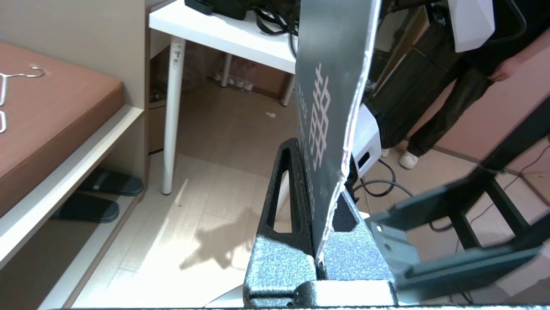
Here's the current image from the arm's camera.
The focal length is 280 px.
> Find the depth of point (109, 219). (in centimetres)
Depth: 95.5 centimetres.
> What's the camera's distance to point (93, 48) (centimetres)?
It's 78.2 centimetres away.
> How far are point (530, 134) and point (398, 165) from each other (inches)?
Approximately 72.9 inches.
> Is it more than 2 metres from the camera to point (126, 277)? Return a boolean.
False
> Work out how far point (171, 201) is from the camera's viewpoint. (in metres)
It's 1.184 metres away.
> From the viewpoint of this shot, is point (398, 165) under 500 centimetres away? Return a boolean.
True
